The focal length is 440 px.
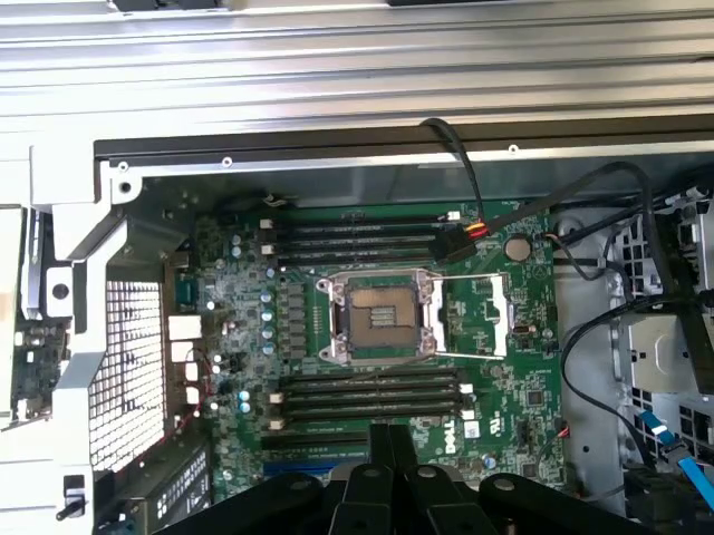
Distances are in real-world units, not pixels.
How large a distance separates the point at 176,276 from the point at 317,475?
0.19 metres

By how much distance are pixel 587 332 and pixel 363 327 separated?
0.610 ft

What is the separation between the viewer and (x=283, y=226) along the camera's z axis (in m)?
0.36

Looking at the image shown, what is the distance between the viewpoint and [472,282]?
36.0 centimetres

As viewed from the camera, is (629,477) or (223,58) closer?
(629,477)

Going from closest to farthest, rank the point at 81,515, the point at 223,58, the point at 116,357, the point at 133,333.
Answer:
the point at 81,515
the point at 116,357
the point at 133,333
the point at 223,58

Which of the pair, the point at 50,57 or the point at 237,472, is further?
the point at 50,57

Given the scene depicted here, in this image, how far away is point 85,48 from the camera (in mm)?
385

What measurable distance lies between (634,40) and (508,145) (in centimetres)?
26.6

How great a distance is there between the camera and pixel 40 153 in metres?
0.21

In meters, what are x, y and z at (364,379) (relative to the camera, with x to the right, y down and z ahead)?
(0.007, 0.086, 0.355)

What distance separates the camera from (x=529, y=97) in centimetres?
37.1

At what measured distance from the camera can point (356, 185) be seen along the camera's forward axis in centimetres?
31.4

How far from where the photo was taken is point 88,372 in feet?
0.69

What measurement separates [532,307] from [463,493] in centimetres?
28.5

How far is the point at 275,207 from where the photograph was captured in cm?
35.8

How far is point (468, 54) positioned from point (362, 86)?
0.10 m

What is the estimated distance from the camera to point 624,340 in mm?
342

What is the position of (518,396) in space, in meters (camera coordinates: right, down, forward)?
(0.132, 0.101, 0.356)

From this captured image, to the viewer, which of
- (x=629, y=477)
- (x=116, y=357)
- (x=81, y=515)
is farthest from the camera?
(x=629, y=477)

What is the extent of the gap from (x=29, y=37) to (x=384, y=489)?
48.7 centimetres

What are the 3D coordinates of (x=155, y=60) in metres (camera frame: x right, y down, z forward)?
(-0.177, -0.187, 0.383)

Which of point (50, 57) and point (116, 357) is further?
point (50, 57)
